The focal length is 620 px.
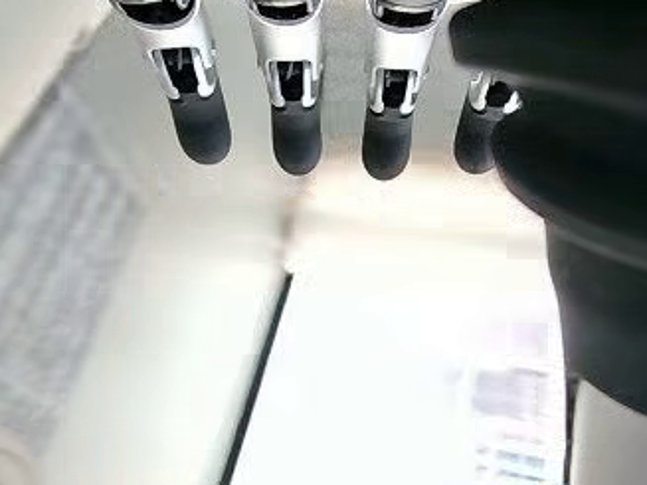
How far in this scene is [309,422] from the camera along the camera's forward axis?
84.72 inches

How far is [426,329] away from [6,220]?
5.372ft

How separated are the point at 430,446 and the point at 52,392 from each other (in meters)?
1.335

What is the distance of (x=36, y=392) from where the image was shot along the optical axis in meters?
1.098

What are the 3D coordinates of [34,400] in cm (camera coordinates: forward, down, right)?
(109.4, 28.5, -51.7)

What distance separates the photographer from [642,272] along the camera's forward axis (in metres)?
0.066

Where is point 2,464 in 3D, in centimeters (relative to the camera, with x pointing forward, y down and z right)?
(103.3, 37.9, -54.6)

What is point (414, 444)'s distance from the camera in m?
2.070

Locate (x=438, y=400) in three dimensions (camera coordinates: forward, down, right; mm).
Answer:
(2150, 566, 410)

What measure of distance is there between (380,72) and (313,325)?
2.263 m

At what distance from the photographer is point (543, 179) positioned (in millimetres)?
72

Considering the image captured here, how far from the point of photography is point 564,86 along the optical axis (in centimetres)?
6.3

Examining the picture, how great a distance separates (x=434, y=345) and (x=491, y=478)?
1.677ft

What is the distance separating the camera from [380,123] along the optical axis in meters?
0.163

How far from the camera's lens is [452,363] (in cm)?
223.2

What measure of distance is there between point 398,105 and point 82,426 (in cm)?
126.6

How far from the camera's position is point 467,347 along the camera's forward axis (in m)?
2.264

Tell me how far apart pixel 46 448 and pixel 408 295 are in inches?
61.41
